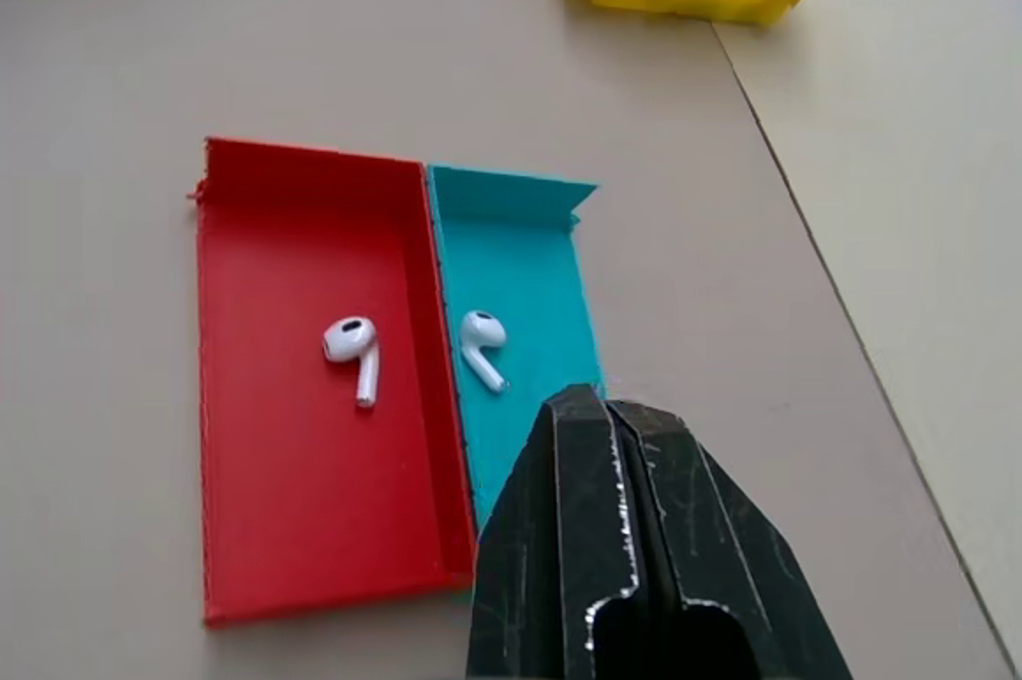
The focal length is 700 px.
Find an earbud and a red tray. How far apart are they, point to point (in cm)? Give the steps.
Earbud: at (349, 339), depth ≈ 22.5 cm
Red tray: at (335, 499), depth ≈ 21.3 cm
Gap across the image ≈ 5.0 cm
Depth gap = 22.5 - 21.3 = 1.2 cm
Distance = √(gap across the image² + depth gap²) = √(5.0² + 1.2²) = 5.1 cm
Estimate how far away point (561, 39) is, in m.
0.35
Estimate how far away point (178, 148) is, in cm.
23.8
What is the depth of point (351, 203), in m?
0.25
